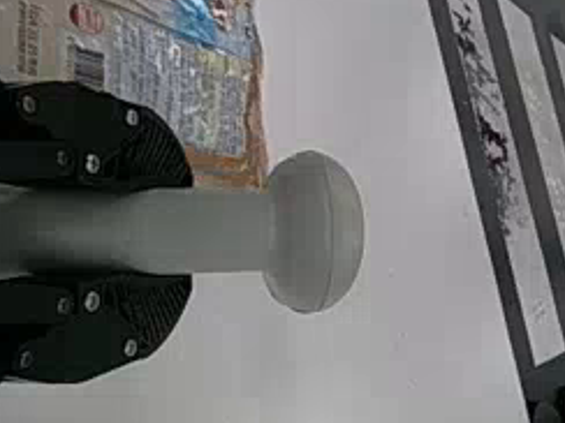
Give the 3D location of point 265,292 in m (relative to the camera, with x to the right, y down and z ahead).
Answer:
(-0.011, 0.055, 0.344)

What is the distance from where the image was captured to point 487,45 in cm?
275.9

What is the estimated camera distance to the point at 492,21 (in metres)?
2.913

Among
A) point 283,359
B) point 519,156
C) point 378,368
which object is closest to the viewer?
point 283,359

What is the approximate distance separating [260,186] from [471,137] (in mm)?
2199

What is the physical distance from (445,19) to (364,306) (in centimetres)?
243.5

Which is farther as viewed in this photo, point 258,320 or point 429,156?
point 429,156

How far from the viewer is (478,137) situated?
2.369 meters

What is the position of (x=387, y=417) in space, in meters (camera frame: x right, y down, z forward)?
(0.083, 0.163, 0.384)

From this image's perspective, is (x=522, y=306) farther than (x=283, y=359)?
Yes

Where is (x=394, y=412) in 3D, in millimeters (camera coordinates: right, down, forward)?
(90, 162, 390)

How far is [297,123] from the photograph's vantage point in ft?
1.353

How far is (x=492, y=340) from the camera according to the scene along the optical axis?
0.513m

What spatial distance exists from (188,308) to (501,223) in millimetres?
2271

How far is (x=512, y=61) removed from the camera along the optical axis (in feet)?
9.816

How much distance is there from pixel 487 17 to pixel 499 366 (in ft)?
9.456

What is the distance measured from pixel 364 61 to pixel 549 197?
2745 millimetres

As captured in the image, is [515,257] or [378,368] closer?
[378,368]

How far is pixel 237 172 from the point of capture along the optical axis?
0.326 m

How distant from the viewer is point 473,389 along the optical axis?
46.6 centimetres

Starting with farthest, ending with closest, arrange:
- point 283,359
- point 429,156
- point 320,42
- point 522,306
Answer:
point 522,306 → point 429,156 → point 320,42 → point 283,359

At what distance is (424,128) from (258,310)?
31.0cm

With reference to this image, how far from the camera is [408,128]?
51.9cm
